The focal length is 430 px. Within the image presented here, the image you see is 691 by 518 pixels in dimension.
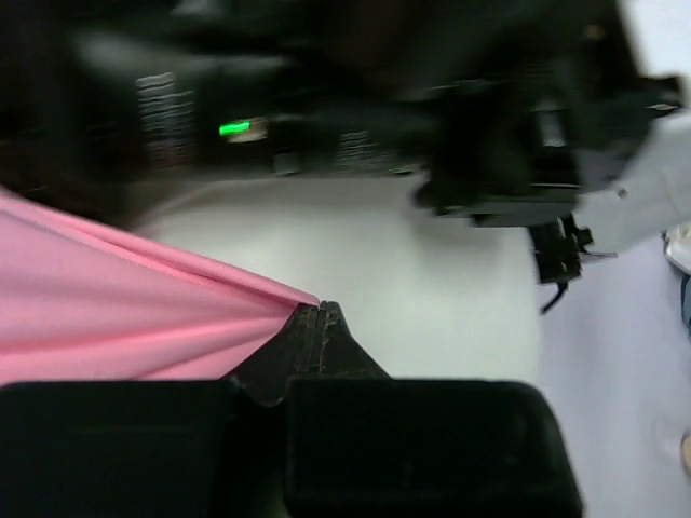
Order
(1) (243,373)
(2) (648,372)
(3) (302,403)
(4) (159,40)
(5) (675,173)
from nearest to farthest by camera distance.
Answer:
1. (3) (302,403)
2. (1) (243,373)
3. (4) (159,40)
4. (5) (675,173)
5. (2) (648,372)

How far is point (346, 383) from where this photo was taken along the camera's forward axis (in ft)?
0.116

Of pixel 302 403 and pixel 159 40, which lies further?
pixel 159 40

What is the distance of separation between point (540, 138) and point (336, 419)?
142 millimetres

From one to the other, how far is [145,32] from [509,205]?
0.129 meters

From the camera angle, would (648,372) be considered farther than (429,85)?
Yes

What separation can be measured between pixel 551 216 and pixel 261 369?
5.59 inches

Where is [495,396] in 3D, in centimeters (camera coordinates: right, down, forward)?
(1.3, 1.1, 3.4)

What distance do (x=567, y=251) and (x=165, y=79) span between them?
32.8 centimetres

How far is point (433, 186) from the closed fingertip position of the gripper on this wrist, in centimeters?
7.0

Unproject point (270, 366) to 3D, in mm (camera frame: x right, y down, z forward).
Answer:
(-14, 21, 88)

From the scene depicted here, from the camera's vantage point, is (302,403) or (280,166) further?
(280,166)

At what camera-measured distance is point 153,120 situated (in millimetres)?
117

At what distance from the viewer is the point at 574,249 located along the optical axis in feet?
1.106

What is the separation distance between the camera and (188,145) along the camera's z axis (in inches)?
4.87

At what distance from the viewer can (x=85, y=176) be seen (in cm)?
12.2

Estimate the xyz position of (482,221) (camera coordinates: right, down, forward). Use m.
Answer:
(0.060, -0.017, 0.174)

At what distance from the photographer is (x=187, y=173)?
0.441 ft

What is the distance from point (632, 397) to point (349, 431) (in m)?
0.627

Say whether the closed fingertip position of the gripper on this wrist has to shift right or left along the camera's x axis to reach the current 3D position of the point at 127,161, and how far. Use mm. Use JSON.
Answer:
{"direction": "left", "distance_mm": 56}

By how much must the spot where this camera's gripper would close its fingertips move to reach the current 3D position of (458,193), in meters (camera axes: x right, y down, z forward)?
(0.051, -0.043, 0.010)

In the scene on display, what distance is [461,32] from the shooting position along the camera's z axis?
94mm

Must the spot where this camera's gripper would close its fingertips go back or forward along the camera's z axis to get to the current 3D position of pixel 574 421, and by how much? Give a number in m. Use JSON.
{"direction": "forward", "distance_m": 0.322}

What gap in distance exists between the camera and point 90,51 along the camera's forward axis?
0.106 metres

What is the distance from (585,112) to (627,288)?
533 mm

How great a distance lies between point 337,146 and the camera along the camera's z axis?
13.7 cm

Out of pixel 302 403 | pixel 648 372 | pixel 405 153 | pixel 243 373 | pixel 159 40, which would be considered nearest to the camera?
pixel 302 403
